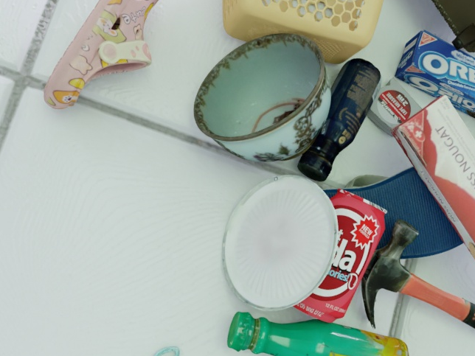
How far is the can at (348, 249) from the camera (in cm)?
77.5
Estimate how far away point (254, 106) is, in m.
0.735
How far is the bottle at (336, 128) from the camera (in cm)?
84.1
